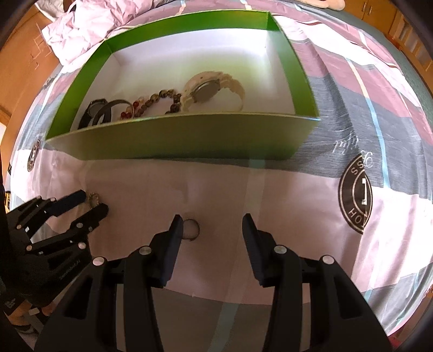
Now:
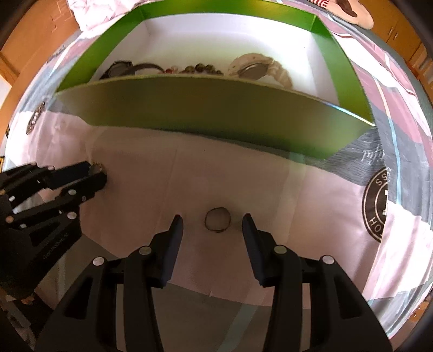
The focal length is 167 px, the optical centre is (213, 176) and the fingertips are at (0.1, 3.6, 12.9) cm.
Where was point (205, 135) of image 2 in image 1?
[174, 158]
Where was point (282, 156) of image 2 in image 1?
[244, 165]
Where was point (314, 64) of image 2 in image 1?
[272, 62]
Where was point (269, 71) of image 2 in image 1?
[223, 84]
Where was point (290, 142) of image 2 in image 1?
[249, 151]
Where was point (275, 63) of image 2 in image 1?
[226, 76]
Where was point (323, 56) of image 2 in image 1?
[279, 56]
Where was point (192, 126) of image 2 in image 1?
[159, 153]
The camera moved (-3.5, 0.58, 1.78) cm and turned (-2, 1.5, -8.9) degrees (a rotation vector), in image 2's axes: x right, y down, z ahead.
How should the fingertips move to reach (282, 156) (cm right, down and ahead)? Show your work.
In image 1: (244, 165)
Lens distortion: too large to triangulate
Depth by eye ≈ 13.8 cm
Right of the camera ≈ 6.1 cm
Down from the camera ≈ -1.8 cm
From the fingertips = (right, down, depth) - fingertips = (6.1, -1.8, 13.8) - (0.1, 3.6, 12.9) = (6.0, -5.4, 0.9) cm
Between the fingers? no
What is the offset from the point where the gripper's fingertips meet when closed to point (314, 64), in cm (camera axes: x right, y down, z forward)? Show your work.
In image 1: (272, 62)
Lens distortion: too large to triangulate
Depth by eye ≈ 15.5 cm
Right of the camera ≈ 13.5 cm
Down from the camera ≈ -15.0 cm
From the fingertips = (right, down, depth) - fingertips = (13.5, -15.0, 15.5) - (0.1, 3.6, 12.9) = (13.4, -18.6, 2.6) cm
Between the fingers? no
